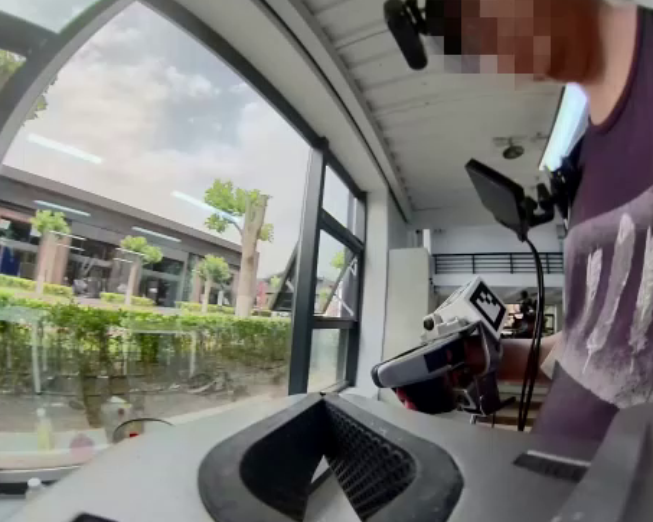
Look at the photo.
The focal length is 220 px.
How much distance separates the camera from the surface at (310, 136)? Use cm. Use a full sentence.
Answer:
The distance between the lens and the surface at (310, 136) is 168.7 centimeters.
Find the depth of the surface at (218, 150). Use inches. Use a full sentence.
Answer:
From the lens, the surface at (218, 150) is about 44.4 inches away.
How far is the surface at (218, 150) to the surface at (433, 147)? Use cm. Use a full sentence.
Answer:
A straight line from the surface at (218, 150) to the surface at (433, 147) would be 197.1 centimeters long.
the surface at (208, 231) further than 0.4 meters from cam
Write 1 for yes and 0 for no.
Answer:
1
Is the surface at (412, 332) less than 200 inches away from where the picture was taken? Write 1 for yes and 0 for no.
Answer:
1
